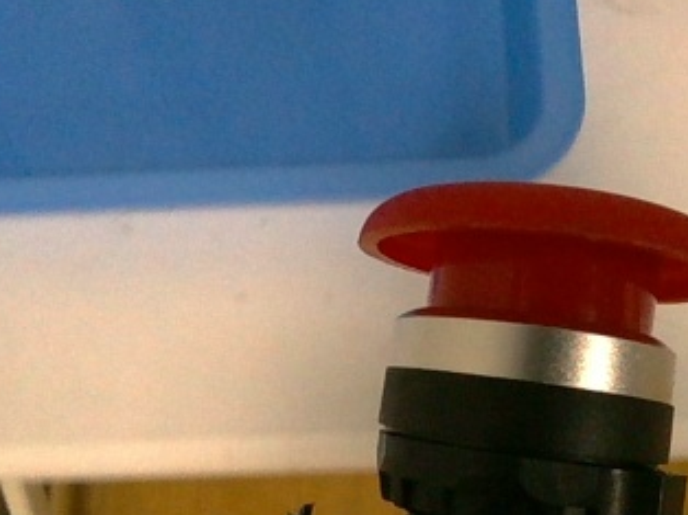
[INFO] the surface at x=684, y=290 camera range: 3.2 inches
[INFO] the surface at x=115, y=321 vs the button seen at x=544, y=371 depth delta: 9.9 inches
[INFO] the surface at x=516, y=283 distance from lens: 3.1 inches
[INFO] the surface at x=395, y=20 to the button seen at x=544, y=371 dist: 12.0 inches
[INFO] the surface at x=244, y=226 depth from viewpoint: 13.2 inches
[INFO] the surface at x=590, y=60 z distance from camera: 13.5 inches
[INFO] depth at the surface at x=55, y=60: 15.0 inches
